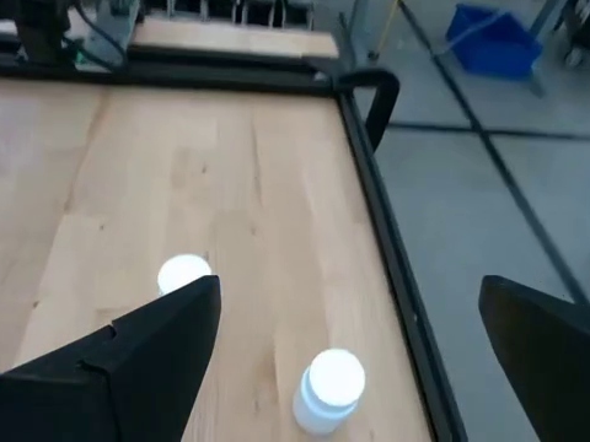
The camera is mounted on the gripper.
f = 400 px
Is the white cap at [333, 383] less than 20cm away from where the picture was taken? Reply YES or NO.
NO.
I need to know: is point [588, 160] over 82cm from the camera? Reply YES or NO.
YES.
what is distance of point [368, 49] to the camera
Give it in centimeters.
I'd say 241.6cm.
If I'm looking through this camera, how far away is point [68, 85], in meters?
Roughly 0.518m.
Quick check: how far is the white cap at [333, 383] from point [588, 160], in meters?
I'd say 2.369m.
